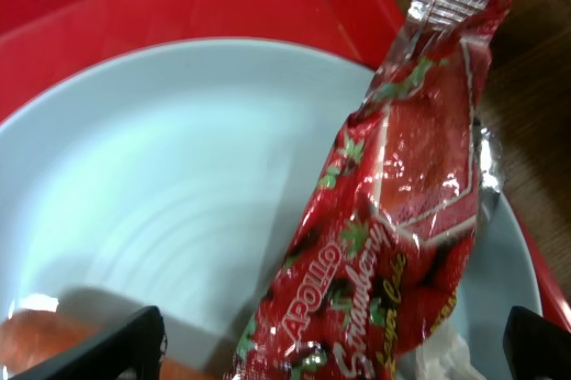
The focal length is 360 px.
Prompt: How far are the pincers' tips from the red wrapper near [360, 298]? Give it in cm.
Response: 1.2 centimeters.

